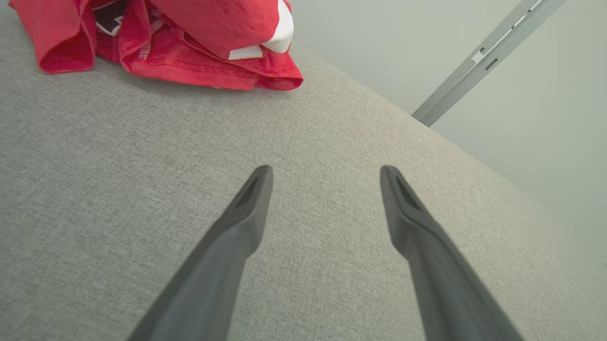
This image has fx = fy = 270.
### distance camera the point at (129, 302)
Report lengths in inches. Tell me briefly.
The point at (129, 302) is at a depth of 5.8 inches.

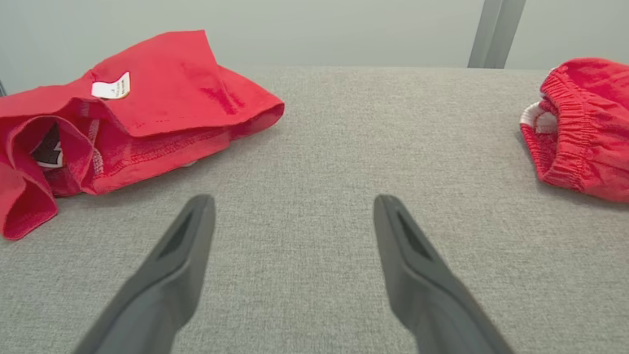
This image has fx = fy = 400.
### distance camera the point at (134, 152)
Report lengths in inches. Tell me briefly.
The point at (134, 152) is at a depth of 9.9 inches.

